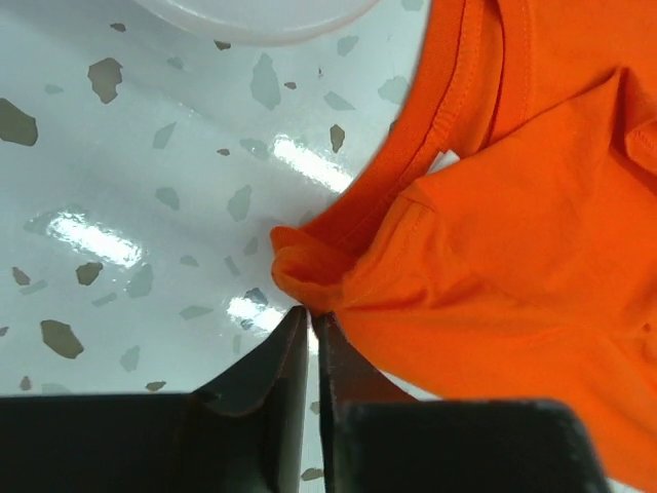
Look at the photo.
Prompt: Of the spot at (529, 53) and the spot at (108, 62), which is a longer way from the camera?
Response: the spot at (529, 53)

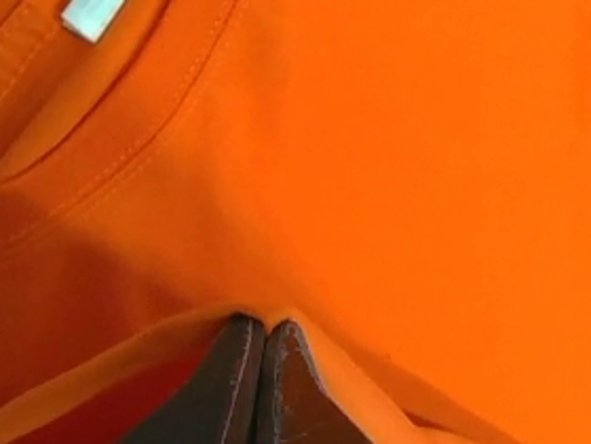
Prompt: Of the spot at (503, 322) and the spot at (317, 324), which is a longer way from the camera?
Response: the spot at (503, 322)

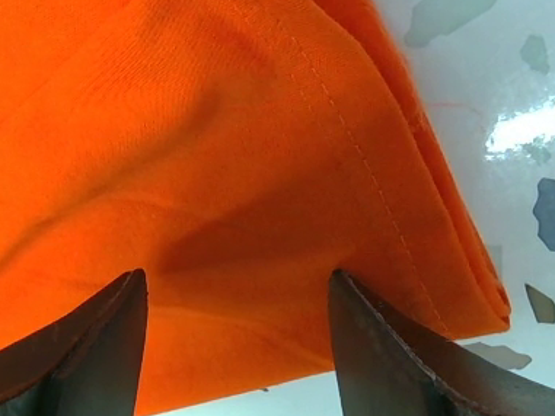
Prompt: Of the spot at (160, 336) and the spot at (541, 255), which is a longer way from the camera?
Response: the spot at (160, 336)

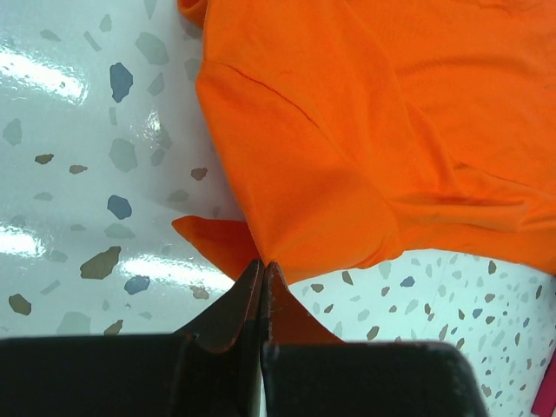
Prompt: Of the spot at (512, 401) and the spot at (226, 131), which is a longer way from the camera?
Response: the spot at (512, 401)

